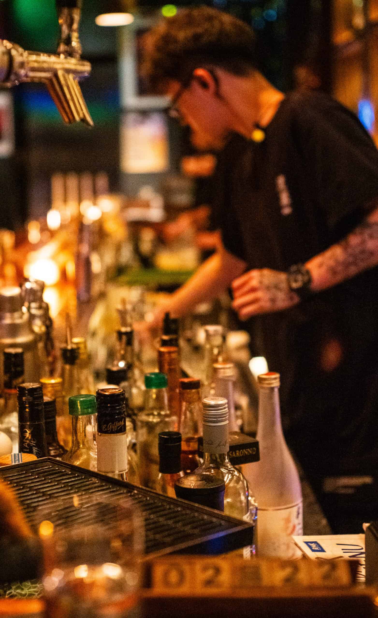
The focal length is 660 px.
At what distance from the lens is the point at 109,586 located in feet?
1.50

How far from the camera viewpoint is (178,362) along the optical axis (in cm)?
136

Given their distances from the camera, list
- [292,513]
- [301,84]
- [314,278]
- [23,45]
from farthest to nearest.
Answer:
[23,45] > [301,84] > [314,278] > [292,513]

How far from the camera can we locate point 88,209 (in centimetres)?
366

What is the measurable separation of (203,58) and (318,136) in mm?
456

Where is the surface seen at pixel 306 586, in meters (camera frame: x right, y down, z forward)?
(0.09, 0.21, 0.49)

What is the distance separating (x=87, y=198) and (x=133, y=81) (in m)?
1.95

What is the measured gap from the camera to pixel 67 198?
31.2 feet

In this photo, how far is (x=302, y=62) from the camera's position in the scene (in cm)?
482

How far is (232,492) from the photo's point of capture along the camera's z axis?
93cm

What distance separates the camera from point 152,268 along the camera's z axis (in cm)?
488

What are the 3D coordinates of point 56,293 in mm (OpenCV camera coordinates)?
(-533, -61, 2664)

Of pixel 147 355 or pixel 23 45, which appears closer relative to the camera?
pixel 147 355

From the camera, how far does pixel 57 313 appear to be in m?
2.28

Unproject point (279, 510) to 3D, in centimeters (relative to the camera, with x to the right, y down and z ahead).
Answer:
(15, 33, 107)

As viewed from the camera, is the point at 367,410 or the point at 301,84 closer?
the point at 367,410

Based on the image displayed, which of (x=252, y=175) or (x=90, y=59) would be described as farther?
(x=90, y=59)

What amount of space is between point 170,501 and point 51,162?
938 cm

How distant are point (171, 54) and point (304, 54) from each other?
317cm

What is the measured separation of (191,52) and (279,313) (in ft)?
2.77

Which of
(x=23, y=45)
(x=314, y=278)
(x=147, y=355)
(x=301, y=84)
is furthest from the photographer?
(x=23, y=45)

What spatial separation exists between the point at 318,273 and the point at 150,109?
8.23 meters

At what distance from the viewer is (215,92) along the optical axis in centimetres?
206
